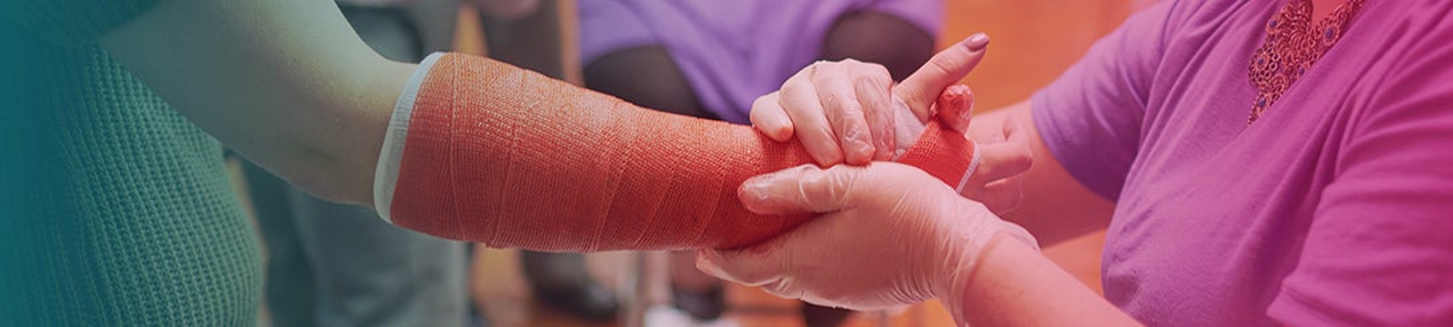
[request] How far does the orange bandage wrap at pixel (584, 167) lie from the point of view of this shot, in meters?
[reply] It's roughly 0.883m from the lens.
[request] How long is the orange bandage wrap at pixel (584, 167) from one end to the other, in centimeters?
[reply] Around 29.0cm, longest side.
